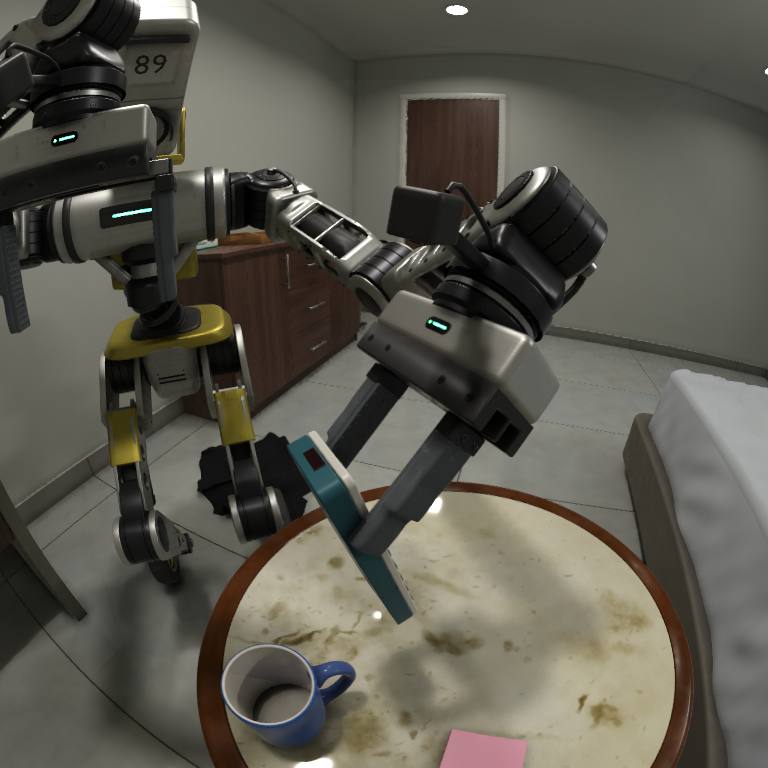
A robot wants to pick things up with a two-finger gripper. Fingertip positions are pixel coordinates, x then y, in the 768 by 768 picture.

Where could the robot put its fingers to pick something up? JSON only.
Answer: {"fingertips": [[249, 733], [326, 694]]}

